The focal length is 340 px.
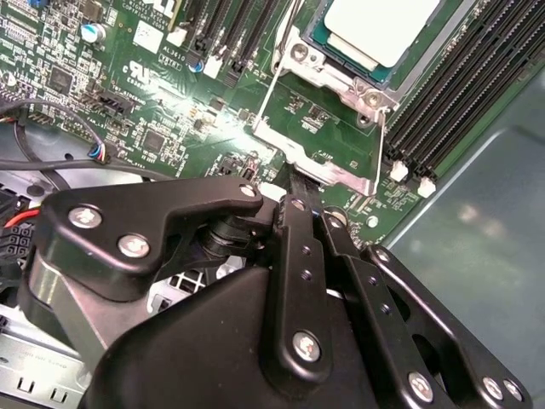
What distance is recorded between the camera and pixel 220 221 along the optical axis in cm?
11.1

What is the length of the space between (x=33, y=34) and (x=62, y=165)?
0.069m

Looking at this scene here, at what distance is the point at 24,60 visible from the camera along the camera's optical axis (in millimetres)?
182

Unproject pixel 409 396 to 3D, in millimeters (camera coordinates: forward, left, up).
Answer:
(63, -26, -36)

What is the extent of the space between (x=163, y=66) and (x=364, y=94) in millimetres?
109

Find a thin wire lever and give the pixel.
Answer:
[266, 95]

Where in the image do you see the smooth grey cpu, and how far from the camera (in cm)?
(379,29), 16.0 cm

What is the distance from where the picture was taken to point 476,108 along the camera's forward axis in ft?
0.599

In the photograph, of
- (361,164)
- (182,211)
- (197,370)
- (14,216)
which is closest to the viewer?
(197,370)

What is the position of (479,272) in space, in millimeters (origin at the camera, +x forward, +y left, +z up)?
(209, -131, -44)

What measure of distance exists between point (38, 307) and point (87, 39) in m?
0.147

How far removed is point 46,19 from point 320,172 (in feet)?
0.533

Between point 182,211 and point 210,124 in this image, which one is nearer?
point 182,211

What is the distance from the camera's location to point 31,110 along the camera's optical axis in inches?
7.68

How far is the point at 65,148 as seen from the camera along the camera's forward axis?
0.722ft

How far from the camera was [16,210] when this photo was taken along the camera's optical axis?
0.550ft

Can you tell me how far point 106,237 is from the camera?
0.067 metres

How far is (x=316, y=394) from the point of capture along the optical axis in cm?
6.2

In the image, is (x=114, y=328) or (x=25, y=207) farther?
(x=25, y=207)
